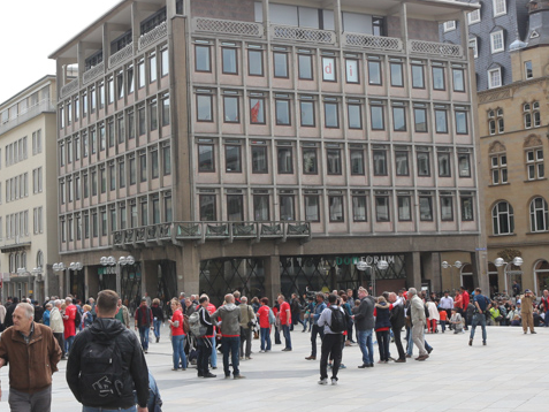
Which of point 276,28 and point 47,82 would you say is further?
point 47,82

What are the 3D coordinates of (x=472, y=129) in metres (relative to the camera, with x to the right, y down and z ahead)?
(12.17, -4.73, 59.07)

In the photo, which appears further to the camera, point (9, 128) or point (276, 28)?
point (9, 128)

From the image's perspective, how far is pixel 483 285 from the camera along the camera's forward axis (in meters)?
57.7

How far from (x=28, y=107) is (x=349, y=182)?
32626mm

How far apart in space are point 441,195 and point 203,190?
1596 centimetres

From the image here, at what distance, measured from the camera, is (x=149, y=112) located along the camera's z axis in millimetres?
52311

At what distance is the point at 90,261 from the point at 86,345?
55.0 meters

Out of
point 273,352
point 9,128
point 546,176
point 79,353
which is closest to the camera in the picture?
point 79,353

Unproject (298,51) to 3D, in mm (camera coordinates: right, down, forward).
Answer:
(1337, -8549, 52480)

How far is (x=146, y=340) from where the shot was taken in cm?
3087

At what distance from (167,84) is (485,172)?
2811 cm

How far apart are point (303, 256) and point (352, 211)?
3.80m

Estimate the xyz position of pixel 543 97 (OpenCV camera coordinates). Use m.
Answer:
(18.04, -7.31, 64.38)

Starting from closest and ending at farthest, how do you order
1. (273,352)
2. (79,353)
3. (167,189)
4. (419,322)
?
(79,353) < (419,322) < (273,352) < (167,189)

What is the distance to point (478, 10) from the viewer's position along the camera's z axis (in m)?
70.7

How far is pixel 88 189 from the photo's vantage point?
62.1 m

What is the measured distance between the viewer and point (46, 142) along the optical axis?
69674mm

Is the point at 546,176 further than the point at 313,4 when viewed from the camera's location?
Yes

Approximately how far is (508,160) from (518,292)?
938 centimetres

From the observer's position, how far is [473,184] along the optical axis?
58.9 metres

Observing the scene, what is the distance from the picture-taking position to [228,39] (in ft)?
165

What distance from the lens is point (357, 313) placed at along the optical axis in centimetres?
2247
